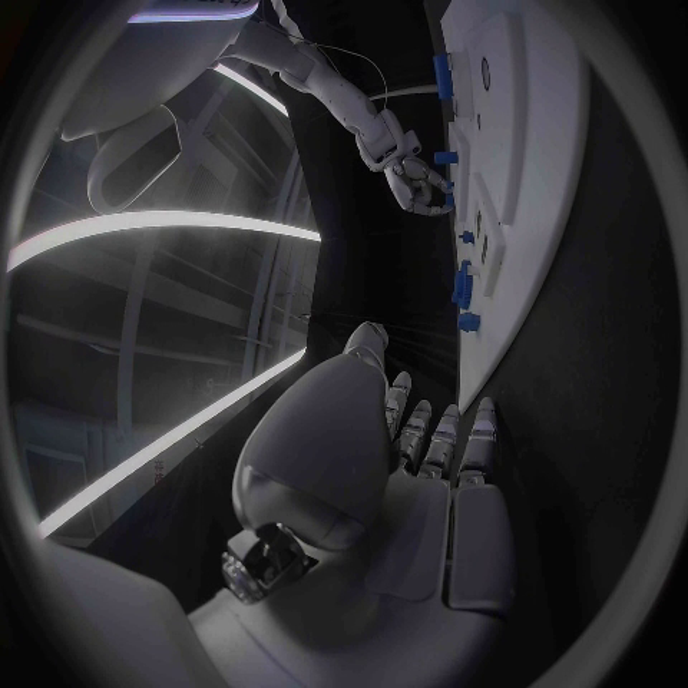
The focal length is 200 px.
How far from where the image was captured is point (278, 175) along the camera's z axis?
9.323 ft

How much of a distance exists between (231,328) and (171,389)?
91.4 cm

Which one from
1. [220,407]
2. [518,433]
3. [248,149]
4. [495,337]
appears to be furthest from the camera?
[248,149]

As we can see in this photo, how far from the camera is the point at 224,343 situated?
208.4cm

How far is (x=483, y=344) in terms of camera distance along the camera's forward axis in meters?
0.125

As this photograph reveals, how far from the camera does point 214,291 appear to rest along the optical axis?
6.459 feet

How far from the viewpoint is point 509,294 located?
8.1 cm

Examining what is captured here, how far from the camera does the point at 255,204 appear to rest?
2.541 metres

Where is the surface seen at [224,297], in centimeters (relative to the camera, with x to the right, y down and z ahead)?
(-149.7, -46.5, 209.6)

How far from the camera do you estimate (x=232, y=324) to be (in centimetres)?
217.1

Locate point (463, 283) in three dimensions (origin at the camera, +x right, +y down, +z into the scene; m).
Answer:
(0.124, -0.053, 0.185)

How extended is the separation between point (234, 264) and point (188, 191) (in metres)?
0.954

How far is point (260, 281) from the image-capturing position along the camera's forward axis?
8.070ft

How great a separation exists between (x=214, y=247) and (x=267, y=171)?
153.5 cm

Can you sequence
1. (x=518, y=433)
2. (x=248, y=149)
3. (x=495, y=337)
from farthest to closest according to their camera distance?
(x=248, y=149) > (x=495, y=337) > (x=518, y=433)

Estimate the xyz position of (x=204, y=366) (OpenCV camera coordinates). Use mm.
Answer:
(-1611, 190, 1869)

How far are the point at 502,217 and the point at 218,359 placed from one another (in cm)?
252.6

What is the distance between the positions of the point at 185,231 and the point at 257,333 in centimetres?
134.3

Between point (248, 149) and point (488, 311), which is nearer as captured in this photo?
point (488, 311)

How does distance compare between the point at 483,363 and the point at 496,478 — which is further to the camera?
the point at 483,363

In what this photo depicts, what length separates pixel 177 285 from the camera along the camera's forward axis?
1.507 meters

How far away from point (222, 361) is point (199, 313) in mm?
542

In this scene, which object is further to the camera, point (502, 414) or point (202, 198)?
point (202, 198)
